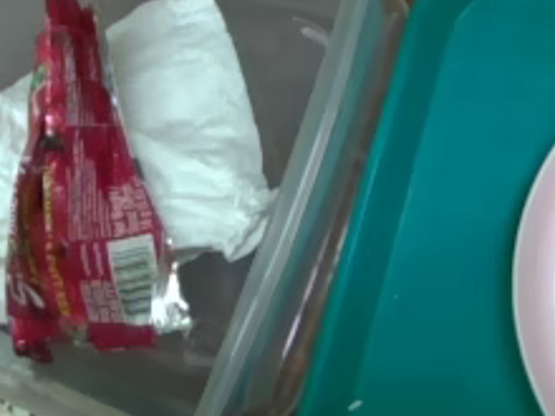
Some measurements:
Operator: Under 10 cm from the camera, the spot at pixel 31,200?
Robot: No
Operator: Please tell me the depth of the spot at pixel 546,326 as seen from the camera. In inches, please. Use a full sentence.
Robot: From the viewpoint of this photo, the spot at pixel 546,326 is 11.4 in away.
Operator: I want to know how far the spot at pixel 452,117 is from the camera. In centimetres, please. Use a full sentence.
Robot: Relative to the camera, the spot at pixel 452,117 sits at a depth of 32.4 cm.
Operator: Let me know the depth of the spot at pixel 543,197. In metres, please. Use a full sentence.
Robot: Looking through the camera, the spot at pixel 543,197 is about 0.291 m away.
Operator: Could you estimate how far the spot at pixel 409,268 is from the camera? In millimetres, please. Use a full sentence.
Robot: The spot at pixel 409,268 appears at a camera distance of 318 mm.
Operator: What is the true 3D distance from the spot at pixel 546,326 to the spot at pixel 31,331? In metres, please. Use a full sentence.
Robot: The spot at pixel 546,326 and the spot at pixel 31,331 sit about 0.172 m from each other.
